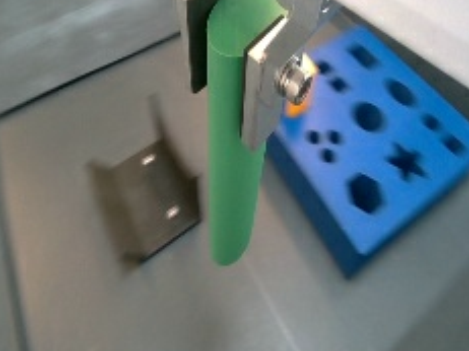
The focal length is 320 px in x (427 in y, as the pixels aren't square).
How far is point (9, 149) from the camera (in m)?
0.48
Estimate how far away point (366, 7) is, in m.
0.07
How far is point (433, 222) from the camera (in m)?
0.41
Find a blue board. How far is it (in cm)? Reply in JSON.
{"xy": [376, 147], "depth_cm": 40.2}
